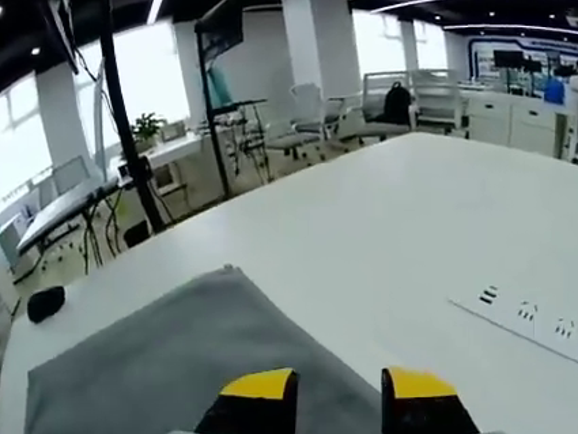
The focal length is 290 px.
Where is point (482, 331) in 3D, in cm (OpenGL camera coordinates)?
(15.3, -9.1, -17.9)

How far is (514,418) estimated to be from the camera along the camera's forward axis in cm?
10.6

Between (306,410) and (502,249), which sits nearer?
(306,410)

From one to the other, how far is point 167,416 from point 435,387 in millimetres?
204

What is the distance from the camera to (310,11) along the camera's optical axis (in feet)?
11.055

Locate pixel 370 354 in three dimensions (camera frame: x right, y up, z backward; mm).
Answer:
(61, -105, -195)

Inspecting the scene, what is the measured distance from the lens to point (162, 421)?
16.9 cm

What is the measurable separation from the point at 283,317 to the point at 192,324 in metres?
0.098

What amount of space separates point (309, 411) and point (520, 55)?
5913 millimetres

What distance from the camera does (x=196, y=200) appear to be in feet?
9.681

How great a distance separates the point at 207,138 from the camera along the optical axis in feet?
6.455

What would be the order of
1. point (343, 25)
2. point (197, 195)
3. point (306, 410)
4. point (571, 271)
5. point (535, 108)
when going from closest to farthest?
point (306, 410), point (571, 271), point (535, 108), point (197, 195), point (343, 25)

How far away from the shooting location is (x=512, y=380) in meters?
0.131

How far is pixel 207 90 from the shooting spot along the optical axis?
5.122 feet

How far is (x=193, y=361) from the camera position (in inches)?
8.83

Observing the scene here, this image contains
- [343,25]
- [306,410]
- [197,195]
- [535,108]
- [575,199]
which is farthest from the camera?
[343,25]

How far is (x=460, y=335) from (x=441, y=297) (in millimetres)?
48

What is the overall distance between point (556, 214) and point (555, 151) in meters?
2.134

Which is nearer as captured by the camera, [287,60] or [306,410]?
[306,410]

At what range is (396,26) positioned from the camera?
4.848m

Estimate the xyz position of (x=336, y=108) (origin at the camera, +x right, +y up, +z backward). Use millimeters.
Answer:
(566, 1387, -3422)

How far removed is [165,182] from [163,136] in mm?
942

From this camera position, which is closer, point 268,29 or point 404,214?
point 404,214
